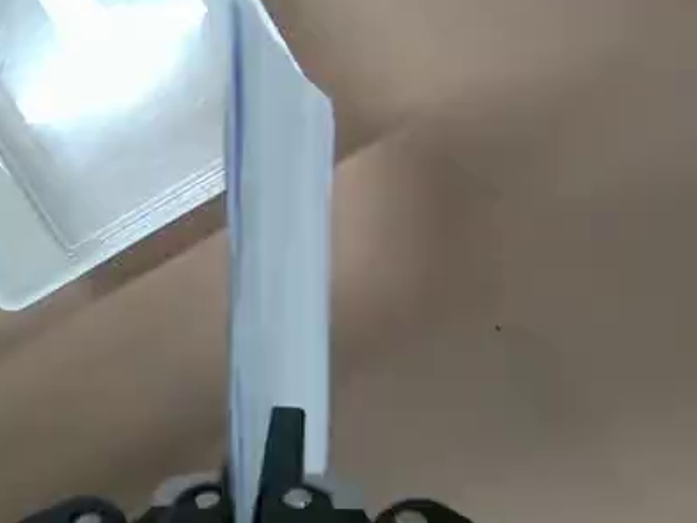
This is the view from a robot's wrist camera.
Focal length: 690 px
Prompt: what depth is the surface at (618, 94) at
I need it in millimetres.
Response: 504

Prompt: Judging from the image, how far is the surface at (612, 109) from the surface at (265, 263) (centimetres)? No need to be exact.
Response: 43

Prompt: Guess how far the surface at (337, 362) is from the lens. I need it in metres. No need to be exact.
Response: 0.54

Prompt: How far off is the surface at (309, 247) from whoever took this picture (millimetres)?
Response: 179

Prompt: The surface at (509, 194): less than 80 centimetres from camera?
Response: Yes.

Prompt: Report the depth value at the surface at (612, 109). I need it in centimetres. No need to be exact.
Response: 51

